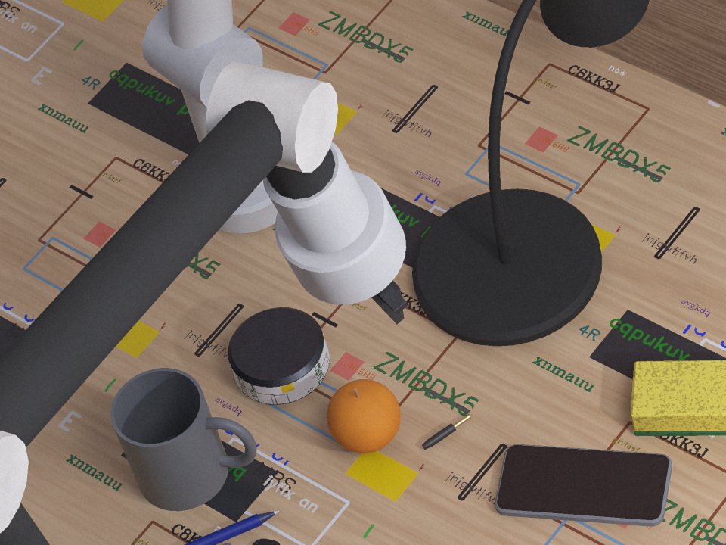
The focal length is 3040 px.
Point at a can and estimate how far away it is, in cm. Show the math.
Position in the image: (278, 356)
Endpoints: (232, 371), (324, 340)
Size in pixels = √((324 - 232)² + (371 - 340)²) = 97 px
Physical size ≈ 8.4 cm
Distance = focal length · physical size / size in pixels = 3040 · 8.4 / 97 = 263.3 cm
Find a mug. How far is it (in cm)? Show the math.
Position in the image: (175, 439)
Endpoints: (124, 384), (220, 489)
Size in pixels = √((220 - 124)² + (489 - 384)²) = 142 px
Physical size ≈ 12.4 cm
Distance = focal length · physical size / size in pixels = 3040 · 12.4 / 142 = 265.5 cm
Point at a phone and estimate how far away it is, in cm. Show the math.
Position in the image: (584, 484)
Endpoints: (500, 478), (667, 490)
Size in pixels = √((667 - 500)² + (490 - 478)²) = 167 px
Physical size ≈ 14.1 cm
Distance = focal length · physical size / size in pixels = 3040 · 14.1 / 167 = 256.7 cm
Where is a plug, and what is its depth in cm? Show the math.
Position in the image: (444, 433)
Endpoints: (423, 447), (470, 415)
Size in pixels = √((470 - 423)² + (447 - 415)²) = 57 px
Physical size ≈ 4.9 cm
Distance = focal length · physical size / size in pixels = 3040 · 4.9 / 57 = 261.3 cm
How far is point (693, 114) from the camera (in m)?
2.749
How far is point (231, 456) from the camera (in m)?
2.578
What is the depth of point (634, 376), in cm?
254.9
